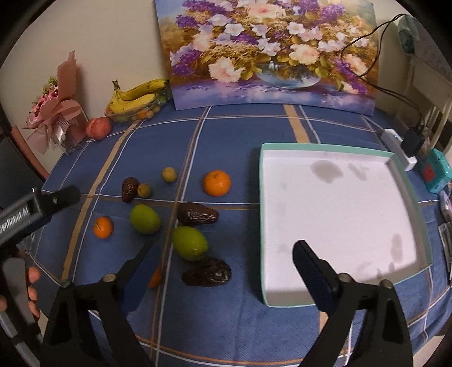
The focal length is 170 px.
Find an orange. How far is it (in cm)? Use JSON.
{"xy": [217, 181], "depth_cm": 23.6}
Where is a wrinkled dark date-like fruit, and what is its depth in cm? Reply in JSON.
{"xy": [214, 272], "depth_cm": 16.5}
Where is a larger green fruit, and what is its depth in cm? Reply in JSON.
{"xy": [190, 245], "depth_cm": 18.7}
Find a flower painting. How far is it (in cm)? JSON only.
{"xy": [228, 51], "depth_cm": 31.0}
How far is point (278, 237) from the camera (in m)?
0.207
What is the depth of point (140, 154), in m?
0.340
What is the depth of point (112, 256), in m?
0.217
